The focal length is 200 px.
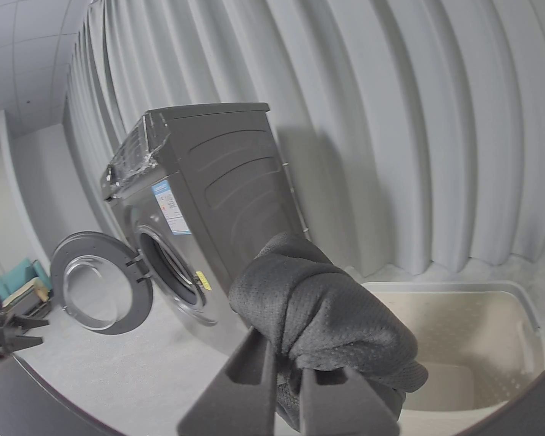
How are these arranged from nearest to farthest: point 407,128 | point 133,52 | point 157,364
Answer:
point 407,128, point 157,364, point 133,52

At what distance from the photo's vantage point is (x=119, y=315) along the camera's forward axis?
0.65 meters

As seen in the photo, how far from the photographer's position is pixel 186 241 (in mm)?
394

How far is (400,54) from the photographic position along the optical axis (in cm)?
43.7

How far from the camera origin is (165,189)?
34.8 centimetres

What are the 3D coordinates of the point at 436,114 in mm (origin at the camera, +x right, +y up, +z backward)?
(547, 340, -481)

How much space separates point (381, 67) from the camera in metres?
0.48

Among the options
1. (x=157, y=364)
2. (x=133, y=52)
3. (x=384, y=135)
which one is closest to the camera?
(x=384, y=135)

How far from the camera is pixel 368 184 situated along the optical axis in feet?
2.40

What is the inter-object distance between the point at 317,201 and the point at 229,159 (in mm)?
511

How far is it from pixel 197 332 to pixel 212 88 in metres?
1.17

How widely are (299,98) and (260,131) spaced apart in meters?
0.32

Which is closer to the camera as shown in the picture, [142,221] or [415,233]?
[142,221]

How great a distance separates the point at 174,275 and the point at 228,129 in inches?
23.78

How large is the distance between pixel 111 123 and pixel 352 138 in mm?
1884

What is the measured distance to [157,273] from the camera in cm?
69.8

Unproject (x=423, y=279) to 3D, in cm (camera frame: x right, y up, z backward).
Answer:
(66.0, -28.3, -72.1)

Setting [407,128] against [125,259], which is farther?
[125,259]

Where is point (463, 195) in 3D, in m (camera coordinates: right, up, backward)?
(0.668, 0.068, -0.512)

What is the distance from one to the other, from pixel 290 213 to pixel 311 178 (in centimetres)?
25.0

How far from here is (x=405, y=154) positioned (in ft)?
1.90

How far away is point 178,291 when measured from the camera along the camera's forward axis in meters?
0.70

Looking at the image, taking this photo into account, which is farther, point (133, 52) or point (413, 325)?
point (133, 52)
